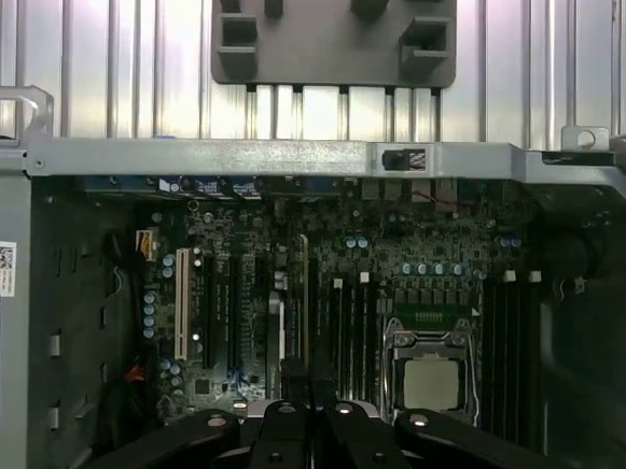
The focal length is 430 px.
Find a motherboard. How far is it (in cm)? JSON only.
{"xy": [363, 280], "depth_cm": 32.5}
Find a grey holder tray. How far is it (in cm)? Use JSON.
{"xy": [301, 17], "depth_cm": 36.0}
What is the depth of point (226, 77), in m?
0.361
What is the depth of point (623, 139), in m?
0.210
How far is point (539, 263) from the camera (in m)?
0.345
